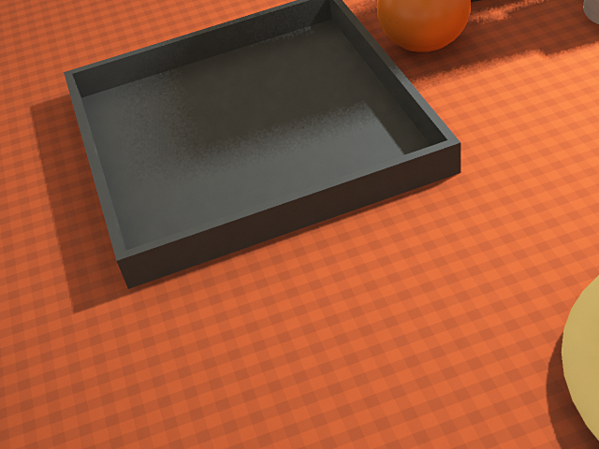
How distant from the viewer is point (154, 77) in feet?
2.554

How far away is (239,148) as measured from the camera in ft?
2.261

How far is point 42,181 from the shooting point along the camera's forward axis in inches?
27.46

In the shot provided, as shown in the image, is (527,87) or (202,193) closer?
(202,193)

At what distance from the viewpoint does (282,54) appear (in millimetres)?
777

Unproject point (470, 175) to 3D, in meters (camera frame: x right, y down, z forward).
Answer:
(0.126, -0.036, 0.636)

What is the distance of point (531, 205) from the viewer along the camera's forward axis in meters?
0.606

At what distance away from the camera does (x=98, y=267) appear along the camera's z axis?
24.35 inches

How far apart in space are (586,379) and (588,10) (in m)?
0.390

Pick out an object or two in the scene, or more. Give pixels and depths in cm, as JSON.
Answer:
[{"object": "tray", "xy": [250, 135], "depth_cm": 69.9}]

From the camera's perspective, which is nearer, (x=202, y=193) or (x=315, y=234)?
(x=315, y=234)

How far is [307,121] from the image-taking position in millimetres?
703

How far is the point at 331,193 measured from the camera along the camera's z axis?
607 millimetres

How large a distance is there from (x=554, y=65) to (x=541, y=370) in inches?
12.24

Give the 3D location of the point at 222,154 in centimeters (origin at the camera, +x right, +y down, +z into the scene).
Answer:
(-6.2, -5.6, 68.6)

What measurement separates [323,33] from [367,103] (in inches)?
4.68

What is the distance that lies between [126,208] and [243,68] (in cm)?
19.0
